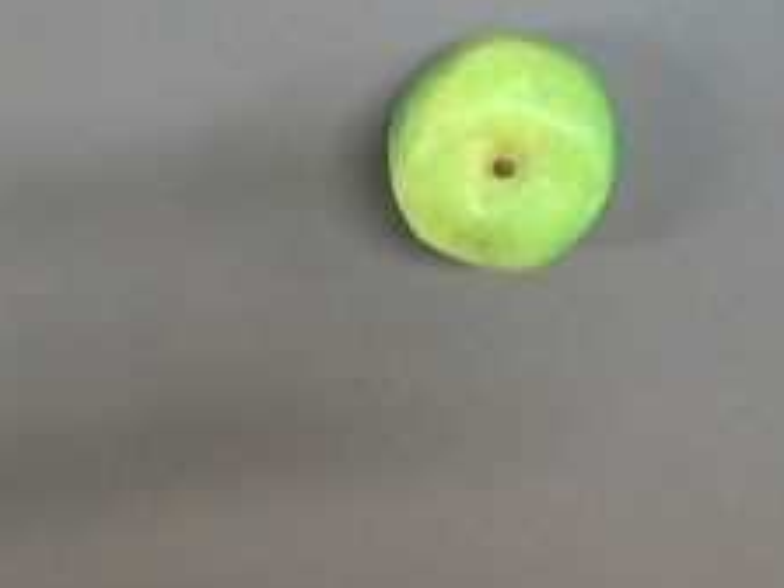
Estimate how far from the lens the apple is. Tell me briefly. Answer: It's roughly 16.9 inches from the lens.
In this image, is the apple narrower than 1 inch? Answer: no
